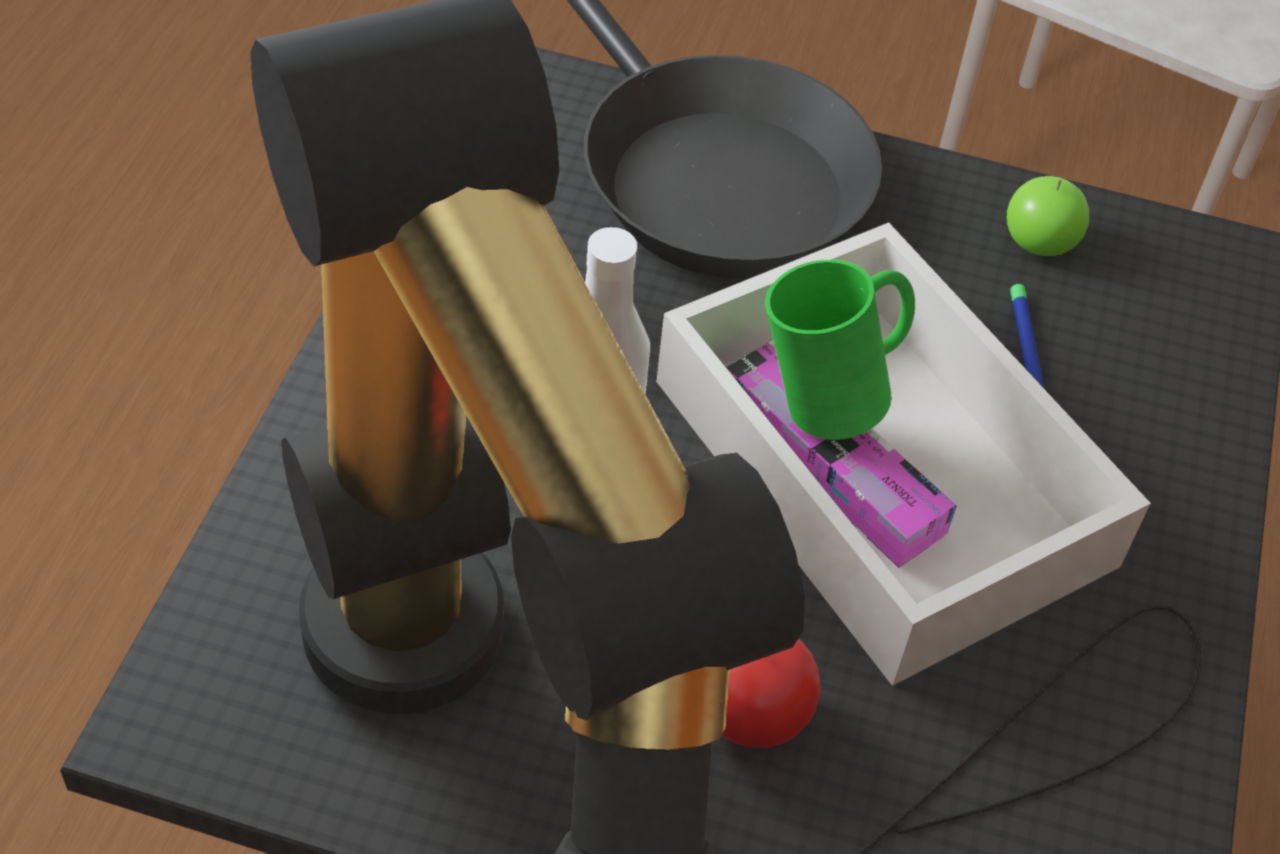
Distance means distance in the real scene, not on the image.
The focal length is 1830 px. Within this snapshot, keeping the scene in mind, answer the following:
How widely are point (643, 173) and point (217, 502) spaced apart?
45.8cm

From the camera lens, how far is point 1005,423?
1331 mm

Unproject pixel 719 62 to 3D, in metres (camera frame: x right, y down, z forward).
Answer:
(0.067, -0.307, 1.545)

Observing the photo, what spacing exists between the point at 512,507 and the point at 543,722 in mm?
173

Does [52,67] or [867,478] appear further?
[52,67]

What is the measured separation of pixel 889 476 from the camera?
1280 millimetres

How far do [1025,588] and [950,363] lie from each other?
212mm

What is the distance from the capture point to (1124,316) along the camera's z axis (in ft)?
4.747

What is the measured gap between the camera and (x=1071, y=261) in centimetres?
148.2

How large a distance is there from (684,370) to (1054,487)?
276mm

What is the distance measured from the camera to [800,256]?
4.653 feet

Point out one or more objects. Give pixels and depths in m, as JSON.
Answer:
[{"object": "mug", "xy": [838, 358], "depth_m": 1.226}, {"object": "pan", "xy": [726, 157], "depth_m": 1.526}]

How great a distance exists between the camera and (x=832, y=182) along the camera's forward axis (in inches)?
59.67

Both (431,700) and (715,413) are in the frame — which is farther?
(715,413)

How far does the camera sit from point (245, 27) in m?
3.043

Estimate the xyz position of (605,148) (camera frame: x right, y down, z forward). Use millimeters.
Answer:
(-28, -227, 1496)

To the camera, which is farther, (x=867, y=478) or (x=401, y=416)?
(x=867, y=478)

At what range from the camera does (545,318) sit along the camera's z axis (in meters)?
0.812
